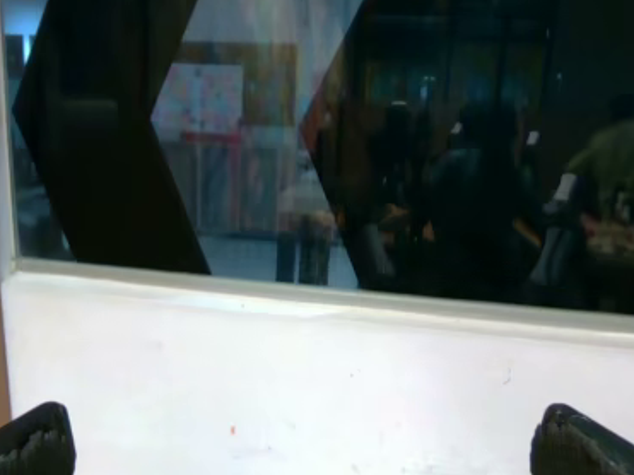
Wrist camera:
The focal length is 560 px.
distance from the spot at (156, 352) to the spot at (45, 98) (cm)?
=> 38.2 cm
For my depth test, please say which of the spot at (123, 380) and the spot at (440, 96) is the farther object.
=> the spot at (123, 380)
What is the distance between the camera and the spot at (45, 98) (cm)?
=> 74.5 cm
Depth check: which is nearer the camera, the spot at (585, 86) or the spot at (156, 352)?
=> the spot at (585, 86)
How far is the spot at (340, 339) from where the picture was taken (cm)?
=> 72.2 cm
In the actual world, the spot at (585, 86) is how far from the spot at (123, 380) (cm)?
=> 70.6 cm
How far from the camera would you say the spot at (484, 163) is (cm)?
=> 66.9 cm
